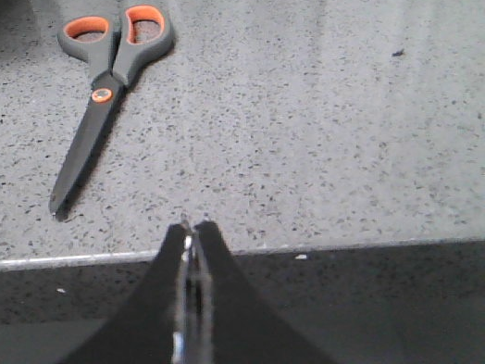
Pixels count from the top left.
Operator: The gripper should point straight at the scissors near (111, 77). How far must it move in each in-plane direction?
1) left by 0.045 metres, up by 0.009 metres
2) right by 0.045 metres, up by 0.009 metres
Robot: 1
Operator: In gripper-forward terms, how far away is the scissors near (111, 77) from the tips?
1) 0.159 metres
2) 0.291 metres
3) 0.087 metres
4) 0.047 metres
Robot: 1
